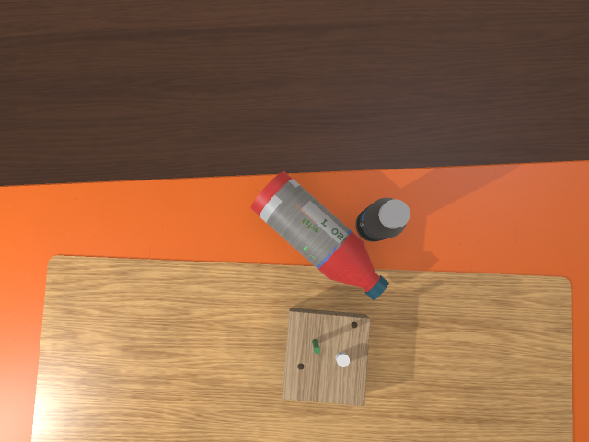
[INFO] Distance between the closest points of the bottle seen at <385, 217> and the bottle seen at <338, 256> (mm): 7
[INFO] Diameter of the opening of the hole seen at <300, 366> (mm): 8
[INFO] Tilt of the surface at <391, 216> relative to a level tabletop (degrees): 0
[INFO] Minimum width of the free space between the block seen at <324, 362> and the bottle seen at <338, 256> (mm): 21
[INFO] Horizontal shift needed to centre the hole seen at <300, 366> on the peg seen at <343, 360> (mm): 51
